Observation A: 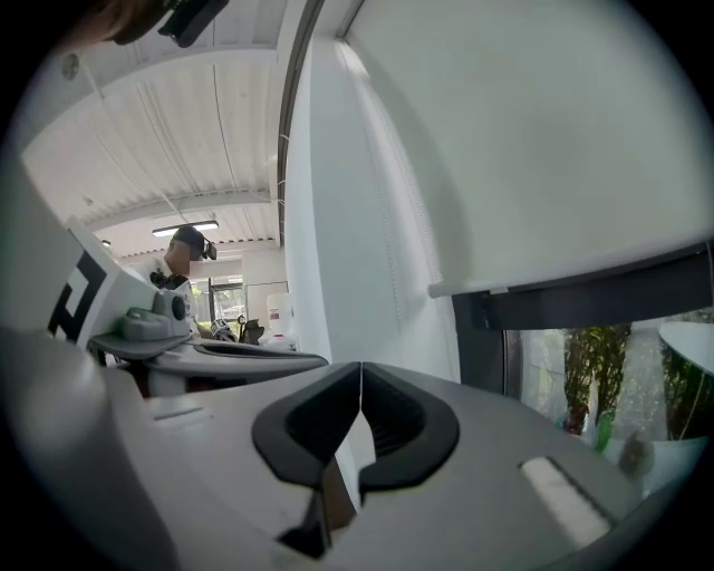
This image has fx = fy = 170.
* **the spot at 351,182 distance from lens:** 0.237 meters
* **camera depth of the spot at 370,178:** 0.253 meters
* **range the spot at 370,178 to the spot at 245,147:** 2.071 meters
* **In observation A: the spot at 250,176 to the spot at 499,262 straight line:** 2.635 meters
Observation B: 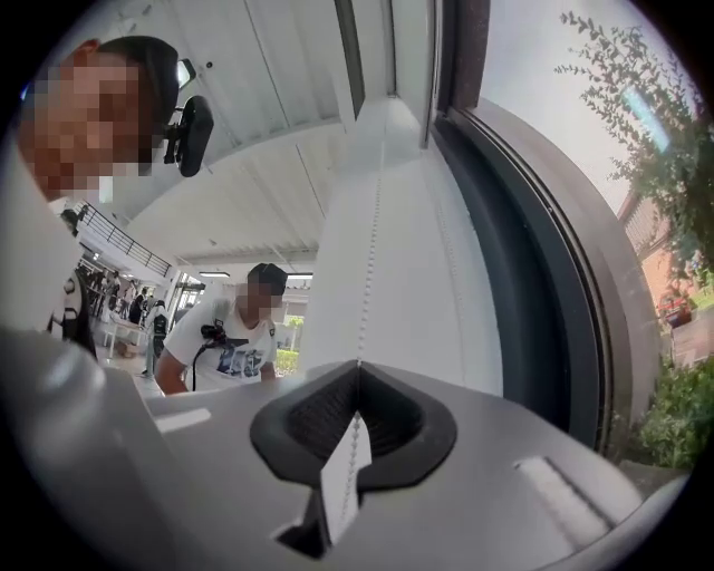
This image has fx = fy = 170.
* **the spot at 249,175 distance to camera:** 1.452 meters
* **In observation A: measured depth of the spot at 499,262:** 0.170 meters
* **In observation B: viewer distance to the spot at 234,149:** 1.117 meters
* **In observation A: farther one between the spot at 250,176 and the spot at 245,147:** The spot at 250,176
